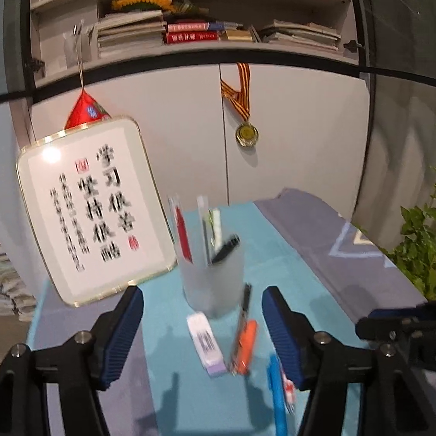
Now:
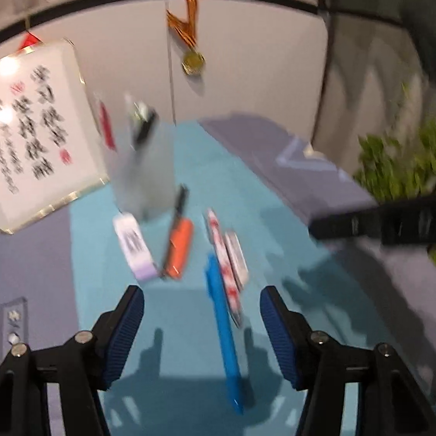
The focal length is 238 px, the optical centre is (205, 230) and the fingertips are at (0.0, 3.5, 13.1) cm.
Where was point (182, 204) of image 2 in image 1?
[248, 302]
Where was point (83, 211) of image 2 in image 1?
[151, 297]
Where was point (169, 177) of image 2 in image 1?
[238, 282]
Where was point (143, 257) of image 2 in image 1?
[215, 356]
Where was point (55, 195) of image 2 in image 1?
[122, 278]
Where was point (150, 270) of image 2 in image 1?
[221, 367]
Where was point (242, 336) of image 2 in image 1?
[294, 421]
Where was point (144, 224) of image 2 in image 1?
[213, 322]
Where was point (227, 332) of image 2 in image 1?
[282, 419]
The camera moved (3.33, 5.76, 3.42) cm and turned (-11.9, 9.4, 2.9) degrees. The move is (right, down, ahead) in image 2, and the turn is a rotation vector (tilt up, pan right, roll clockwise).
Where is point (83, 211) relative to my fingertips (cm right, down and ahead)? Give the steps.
In image 1: (151, 297)
Lens distortion: too large to triangulate
Depth by eye ≈ 27.7 cm
Right of the camera ≈ -15.8 cm
Down from the camera ≈ -2.4 cm
Offset = (right, down, depth) − fingertips = (-15.8, -2.4, 27.7) − (0.0, 3.5, 13.1) = (-15.8, -5.9, 14.6) cm
Between the fingers? no
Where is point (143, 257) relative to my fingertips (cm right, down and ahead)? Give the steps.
In image 1: (215, 356)
Lens distortion: too large to triangulate
Depth by eye ≈ 21.0 cm
Right of the camera ≈ -5.7 cm
Down from the camera ≈ 2.5 cm
Offset = (right, down, depth) − fingertips = (-5.7, 2.5, 21.0) − (0.0, 3.5, 13.1) = (-5.7, -1.0, 7.9) cm
Between the fingers? no
